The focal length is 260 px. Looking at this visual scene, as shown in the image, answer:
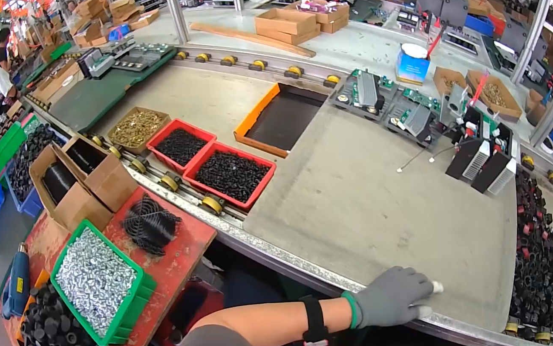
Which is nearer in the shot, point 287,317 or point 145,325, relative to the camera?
point 287,317

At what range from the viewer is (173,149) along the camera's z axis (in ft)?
2.331

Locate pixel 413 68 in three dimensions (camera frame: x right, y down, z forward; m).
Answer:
(0.420, -0.337, 0.692)

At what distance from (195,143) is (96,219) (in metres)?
0.343

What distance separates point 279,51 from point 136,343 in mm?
976

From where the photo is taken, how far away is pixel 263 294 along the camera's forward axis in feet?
2.097

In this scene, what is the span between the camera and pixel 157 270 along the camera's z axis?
18.19 inches

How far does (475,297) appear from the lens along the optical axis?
13.65 inches

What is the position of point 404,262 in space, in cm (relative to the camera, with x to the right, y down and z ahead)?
(23.6, 16.2, 42.1)

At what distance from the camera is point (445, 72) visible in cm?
73.1

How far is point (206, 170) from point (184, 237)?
7.19 inches

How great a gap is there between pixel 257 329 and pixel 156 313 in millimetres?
239

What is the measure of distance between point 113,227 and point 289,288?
0.488 m

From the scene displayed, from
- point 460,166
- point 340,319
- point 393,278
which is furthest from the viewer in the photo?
point 460,166

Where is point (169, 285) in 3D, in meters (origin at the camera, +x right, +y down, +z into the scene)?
(-0.210, 0.213, 0.440)

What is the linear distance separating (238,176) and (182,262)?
23.5 centimetres

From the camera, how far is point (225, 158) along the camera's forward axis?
2.088 ft

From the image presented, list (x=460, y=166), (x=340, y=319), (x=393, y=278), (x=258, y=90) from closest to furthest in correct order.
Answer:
(x=340, y=319), (x=393, y=278), (x=460, y=166), (x=258, y=90)

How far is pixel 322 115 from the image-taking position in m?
0.675

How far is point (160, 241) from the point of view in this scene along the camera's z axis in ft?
1.590

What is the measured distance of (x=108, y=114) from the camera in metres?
0.867

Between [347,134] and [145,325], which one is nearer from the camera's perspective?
[145,325]

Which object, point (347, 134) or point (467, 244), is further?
point (347, 134)
